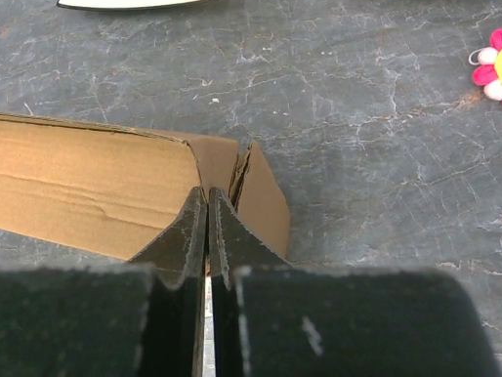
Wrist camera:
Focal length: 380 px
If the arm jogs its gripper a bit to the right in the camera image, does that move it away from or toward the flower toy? toward
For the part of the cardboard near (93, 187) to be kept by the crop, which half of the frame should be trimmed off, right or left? right
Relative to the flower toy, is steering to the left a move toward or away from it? away from
